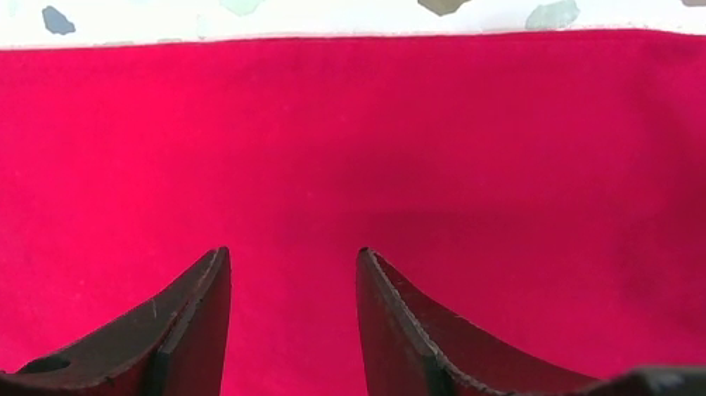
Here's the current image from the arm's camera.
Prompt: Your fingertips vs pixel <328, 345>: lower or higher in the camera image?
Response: Higher.

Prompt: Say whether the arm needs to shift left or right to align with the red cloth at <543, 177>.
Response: Right.

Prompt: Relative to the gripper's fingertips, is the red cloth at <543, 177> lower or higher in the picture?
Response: Higher.

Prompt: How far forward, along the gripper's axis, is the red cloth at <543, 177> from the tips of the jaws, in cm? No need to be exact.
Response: 3 cm.

